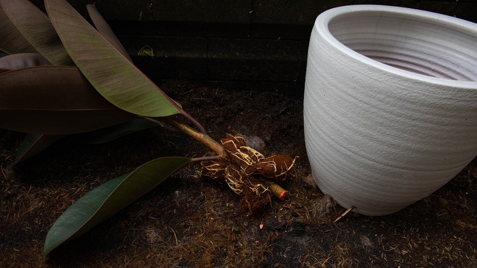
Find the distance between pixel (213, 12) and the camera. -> Close to 23.6 in.
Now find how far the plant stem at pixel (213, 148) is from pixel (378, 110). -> 8.6 in or so.
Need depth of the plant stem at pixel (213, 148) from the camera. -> It's about 19.9 in away.
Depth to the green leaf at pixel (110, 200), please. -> Approximately 17.0 in.
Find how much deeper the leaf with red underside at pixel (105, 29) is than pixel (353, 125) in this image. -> Around 6.1 in, I think.
